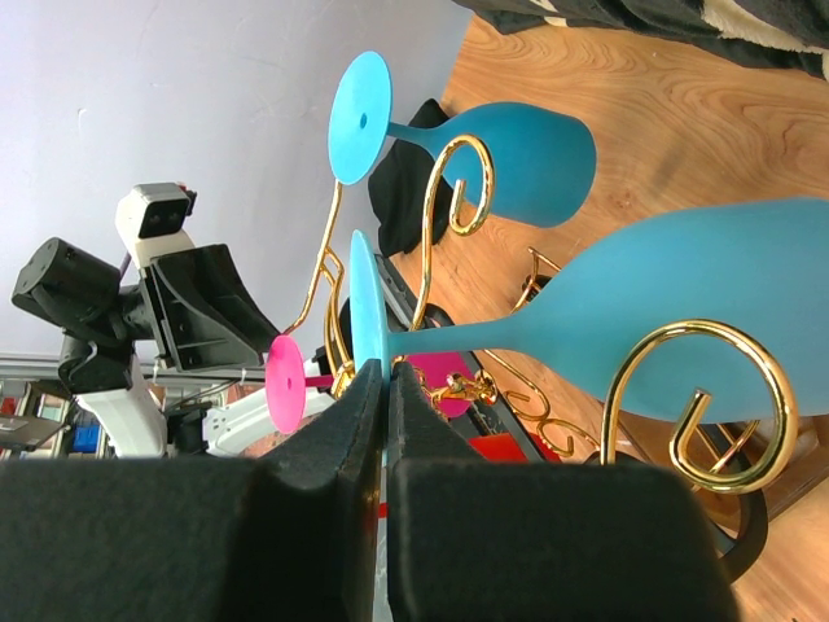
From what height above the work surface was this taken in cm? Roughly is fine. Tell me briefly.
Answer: It's 39 cm up.
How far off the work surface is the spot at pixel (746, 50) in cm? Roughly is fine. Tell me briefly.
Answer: It's 3 cm up.
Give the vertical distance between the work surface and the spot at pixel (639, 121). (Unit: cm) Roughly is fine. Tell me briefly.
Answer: It's 0 cm up.
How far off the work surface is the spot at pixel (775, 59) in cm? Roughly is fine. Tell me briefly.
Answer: Its height is 2 cm.
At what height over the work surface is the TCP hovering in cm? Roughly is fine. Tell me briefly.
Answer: The tips are 32 cm up.
